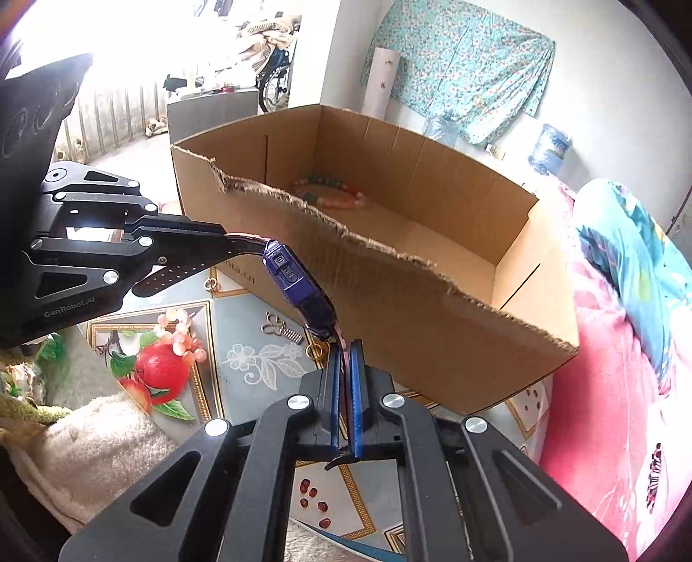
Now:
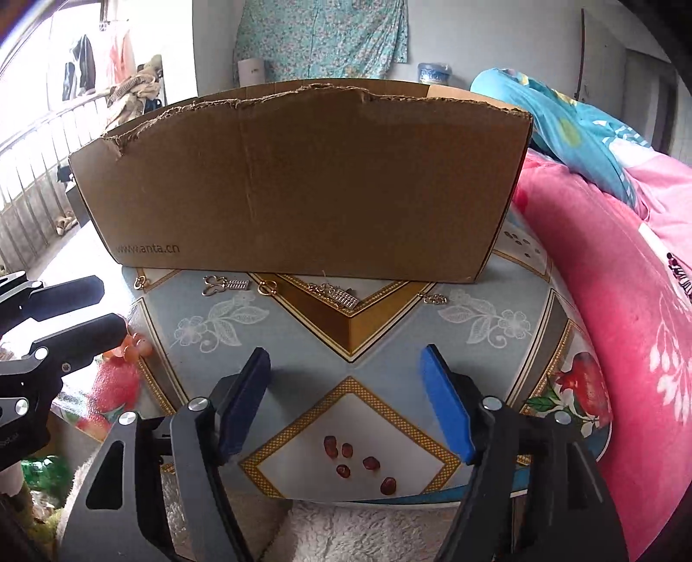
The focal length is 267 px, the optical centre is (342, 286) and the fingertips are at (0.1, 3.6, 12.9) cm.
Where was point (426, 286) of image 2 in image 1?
[430, 404]
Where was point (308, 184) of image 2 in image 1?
[376, 310]
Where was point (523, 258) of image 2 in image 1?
[520, 410]
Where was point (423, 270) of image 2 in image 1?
[433, 393]
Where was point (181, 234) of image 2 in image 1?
[259, 273]
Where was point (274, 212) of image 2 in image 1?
[343, 310]
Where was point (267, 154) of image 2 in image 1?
[354, 277]
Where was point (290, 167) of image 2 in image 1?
[368, 295]
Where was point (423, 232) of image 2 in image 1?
[445, 375]
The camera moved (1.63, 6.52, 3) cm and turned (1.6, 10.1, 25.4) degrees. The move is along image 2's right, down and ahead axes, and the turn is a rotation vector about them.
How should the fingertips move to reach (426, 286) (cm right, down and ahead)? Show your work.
Same point in image 1: (430, 404)
Lens distortion: too large to triangulate
Depth ≈ 16.4 cm
Right of the camera = (x - centre x) * depth / focal length = (426 - 342) * 16.4 / 267 = 5.2 cm
Down from the camera = (y - centre y) * depth / focal length = (286 - 286) * 16.4 / 267 = 0.0 cm
From the fingertips = (right, down, depth) - fingertips = (5.2, 0.0, 16.4) - (0.1, 3.6, 12.9) = (5.1, -3.6, 3.5) cm
Would closing now pinch that exact spot? no
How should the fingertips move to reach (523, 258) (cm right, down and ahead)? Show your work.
Same point in image 1: (520, 410)
Lens distortion: too large to triangulate
Depth ≈ 17.7 cm
Right of the camera ≈ 14.4 cm
Down from the camera ≈ -2.2 cm
From the fingertips = (right, down, depth) - fingertips = (14.4, -2.2, 17.7) - (0.1, 3.6, 12.9) = (14.3, -5.8, 4.8) cm
Would closing now pinch that exact spot? no
